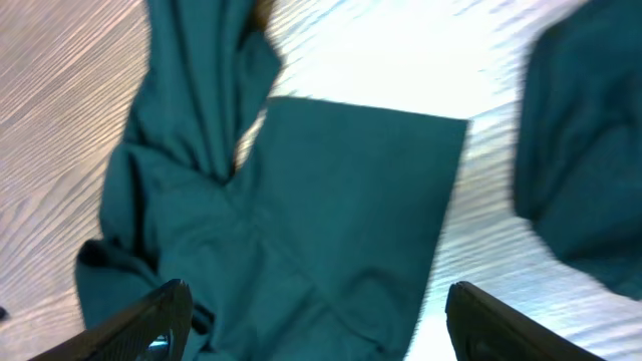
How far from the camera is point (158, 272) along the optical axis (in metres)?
0.31

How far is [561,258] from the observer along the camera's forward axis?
197 mm

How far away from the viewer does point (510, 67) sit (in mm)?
213

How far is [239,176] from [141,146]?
0.10 m

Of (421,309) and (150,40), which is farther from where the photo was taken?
(150,40)

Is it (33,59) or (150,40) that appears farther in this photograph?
(33,59)

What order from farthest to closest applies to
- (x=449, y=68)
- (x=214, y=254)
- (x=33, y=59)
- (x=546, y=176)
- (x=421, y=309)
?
(x=33, y=59) → (x=214, y=254) → (x=421, y=309) → (x=449, y=68) → (x=546, y=176)

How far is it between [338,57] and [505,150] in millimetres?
137

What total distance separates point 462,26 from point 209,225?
259 millimetres

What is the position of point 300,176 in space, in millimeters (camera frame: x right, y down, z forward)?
(-14, -2, 268)

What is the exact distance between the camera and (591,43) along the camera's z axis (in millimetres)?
184

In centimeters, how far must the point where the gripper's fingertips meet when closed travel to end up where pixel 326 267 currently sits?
17.9

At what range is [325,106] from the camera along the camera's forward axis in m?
0.26

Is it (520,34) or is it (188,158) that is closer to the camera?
(520,34)

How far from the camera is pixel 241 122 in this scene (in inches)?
10.97

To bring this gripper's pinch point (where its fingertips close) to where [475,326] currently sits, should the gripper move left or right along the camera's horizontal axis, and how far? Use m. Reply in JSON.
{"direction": "right", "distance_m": 0.039}

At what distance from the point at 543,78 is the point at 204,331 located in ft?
1.11

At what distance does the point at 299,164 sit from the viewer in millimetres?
267

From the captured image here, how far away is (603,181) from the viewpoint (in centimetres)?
18.8

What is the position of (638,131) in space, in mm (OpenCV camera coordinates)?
(180, -27, 182)

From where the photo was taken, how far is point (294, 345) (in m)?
0.29

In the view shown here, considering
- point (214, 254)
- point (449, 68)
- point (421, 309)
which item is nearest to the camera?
point (449, 68)

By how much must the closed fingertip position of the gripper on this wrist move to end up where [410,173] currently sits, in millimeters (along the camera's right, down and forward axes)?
(69, -39, 146)

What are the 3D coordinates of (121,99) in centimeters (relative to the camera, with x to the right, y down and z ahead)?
(-19.4, -7.9, 32.0)

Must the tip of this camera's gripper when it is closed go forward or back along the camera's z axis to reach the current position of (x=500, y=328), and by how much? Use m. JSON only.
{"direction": "back", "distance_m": 0.026}

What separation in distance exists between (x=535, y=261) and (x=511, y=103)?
0.11 metres

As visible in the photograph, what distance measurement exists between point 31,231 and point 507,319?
49.8 centimetres
